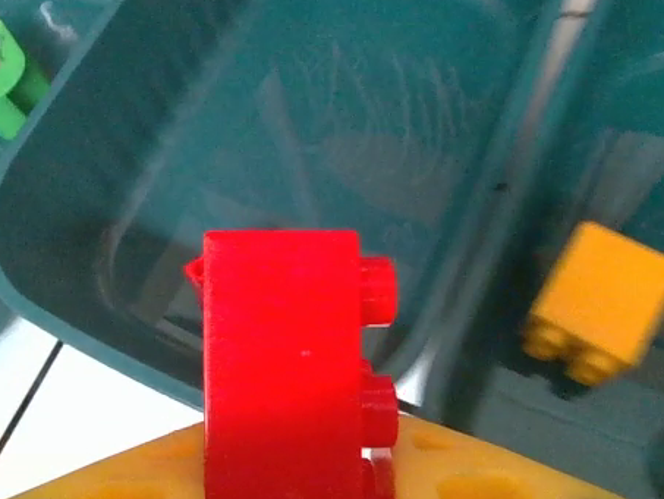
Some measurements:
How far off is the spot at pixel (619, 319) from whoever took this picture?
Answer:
roughly 18.8 cm
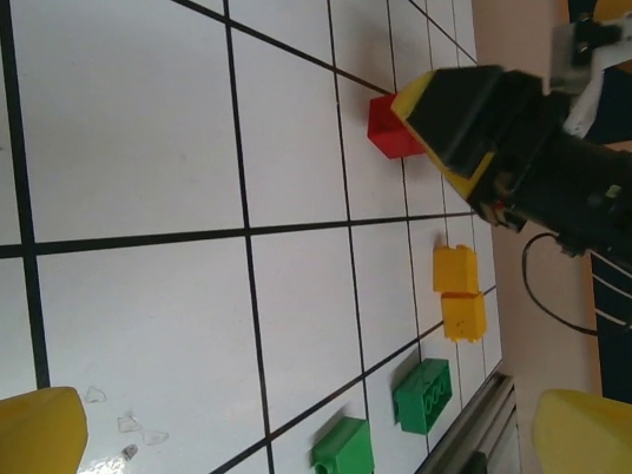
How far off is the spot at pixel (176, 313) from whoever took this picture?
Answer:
roughly 18.2 cm
